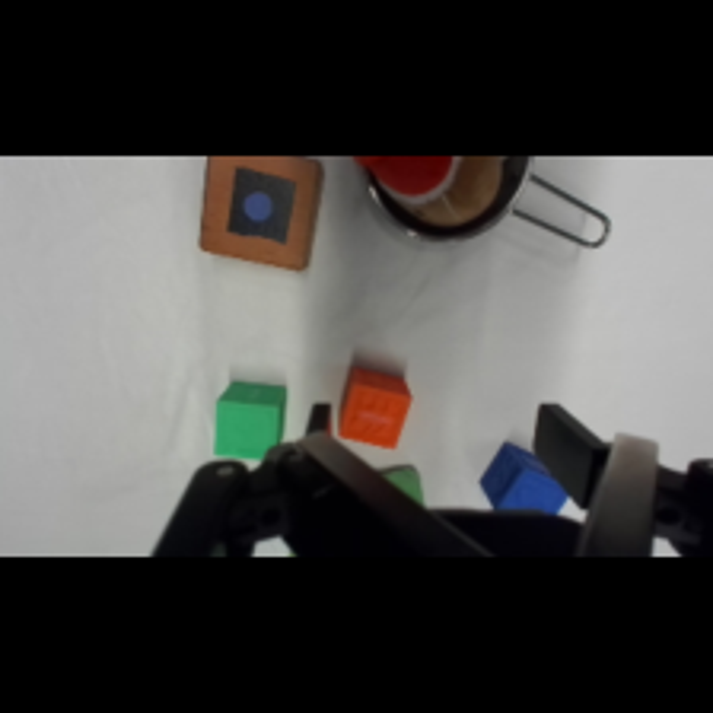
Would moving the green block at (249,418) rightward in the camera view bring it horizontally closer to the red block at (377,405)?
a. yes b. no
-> a. yes
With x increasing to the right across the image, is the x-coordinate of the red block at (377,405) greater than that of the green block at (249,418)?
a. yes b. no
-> a. yes
